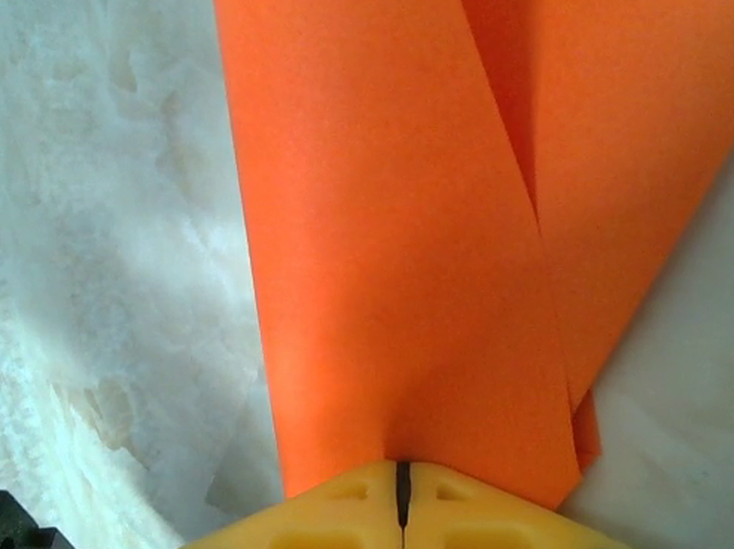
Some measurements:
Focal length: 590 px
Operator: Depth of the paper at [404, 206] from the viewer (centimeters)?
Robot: 7.9 cm
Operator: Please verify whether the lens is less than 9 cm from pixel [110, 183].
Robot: no
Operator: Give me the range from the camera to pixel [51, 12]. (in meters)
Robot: 0.161 m
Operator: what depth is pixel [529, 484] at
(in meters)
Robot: 0.077 m
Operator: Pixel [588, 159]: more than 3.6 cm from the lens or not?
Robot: yes
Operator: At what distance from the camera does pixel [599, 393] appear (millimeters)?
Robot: 69 mm
